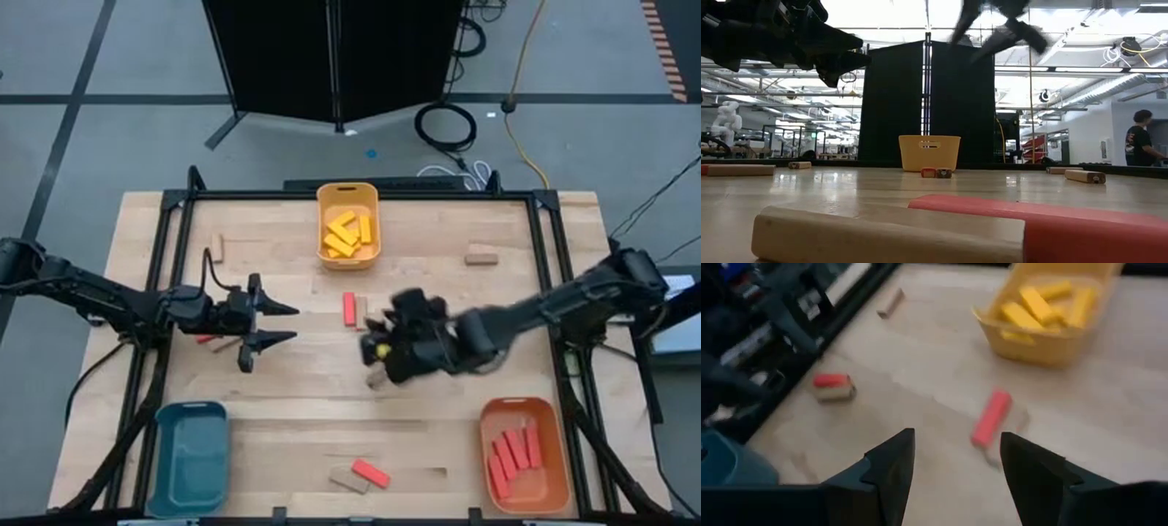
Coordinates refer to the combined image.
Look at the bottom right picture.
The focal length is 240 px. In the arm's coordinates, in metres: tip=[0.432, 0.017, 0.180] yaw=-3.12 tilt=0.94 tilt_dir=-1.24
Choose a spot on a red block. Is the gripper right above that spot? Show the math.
Red block: at (990, 418)
Spot straight below the gripper: (1011, 491)
Offset right in the picture ≈ -0.011 m
Offset up in the picture ≈ 0.088 m
Picture right, in the arm's axes = (cos(yaw), sin(yaw)) = (cos(-3.12), sin(-3.12)) = (-1.000, -0.022)
Picture up, in the arm's axes = (-sin(yaw), cos(yaw)) = (0.022, -1.000)
Move = offset right * picture right + offset up * picture up = -0.011 * (-1.000, -0.022) + 0.088 * (0.022, -1.000) = (0.013, -0.088) m
Target = tip + move = (0.432, 0.017) + (0.013, -0.088) = (0.445, -0.071) m
Distance to move = sqrt(0.013^2 + (-0.088)^2) = 0.089 m
Lined up (within 0.02 m)? 0.089 >= 0.02, so no
